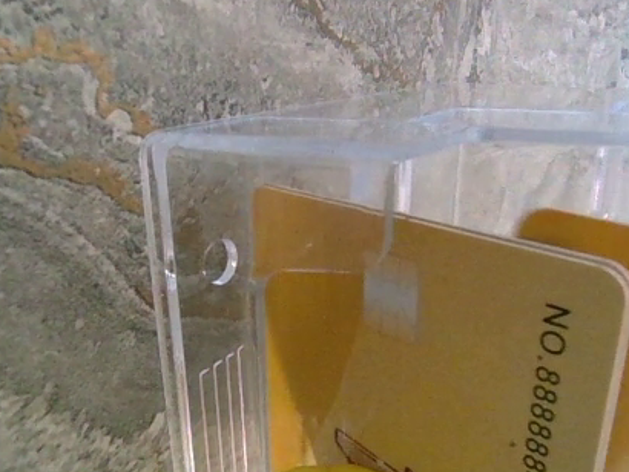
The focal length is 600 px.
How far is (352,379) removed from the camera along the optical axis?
79 millimetres

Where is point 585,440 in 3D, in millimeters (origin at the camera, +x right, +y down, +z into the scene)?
(28, 22, 62)

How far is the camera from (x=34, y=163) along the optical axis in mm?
63

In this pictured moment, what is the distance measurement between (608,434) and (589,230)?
0.022 m

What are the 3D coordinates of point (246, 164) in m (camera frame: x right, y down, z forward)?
(-0.010, -0.011, 0.091)

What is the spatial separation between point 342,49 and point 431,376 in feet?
0.213

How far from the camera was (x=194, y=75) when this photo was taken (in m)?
0.081

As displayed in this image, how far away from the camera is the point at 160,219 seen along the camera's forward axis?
79 millimetres

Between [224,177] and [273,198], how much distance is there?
10mm

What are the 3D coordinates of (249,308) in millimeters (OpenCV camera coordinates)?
(-11, 12, 99)

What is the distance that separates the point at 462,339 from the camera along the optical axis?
69 mm

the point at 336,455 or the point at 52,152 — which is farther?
the point at 336,455

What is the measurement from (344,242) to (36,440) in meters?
0.043

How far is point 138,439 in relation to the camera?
0.267 feet

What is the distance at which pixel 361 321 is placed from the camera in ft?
0.251

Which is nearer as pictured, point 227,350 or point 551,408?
point 551,408

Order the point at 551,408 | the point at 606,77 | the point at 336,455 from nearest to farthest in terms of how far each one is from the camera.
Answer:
the point at 551,408 → the point at 336,455 → the point at 606,77

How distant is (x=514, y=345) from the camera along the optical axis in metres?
0.065

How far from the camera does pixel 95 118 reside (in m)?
0.069

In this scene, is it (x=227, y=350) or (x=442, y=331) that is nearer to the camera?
(x=442, y=331)

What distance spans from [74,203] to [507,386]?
5.2 centimetres

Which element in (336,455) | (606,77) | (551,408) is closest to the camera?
(551,408)

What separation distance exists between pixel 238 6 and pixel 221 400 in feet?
0.195
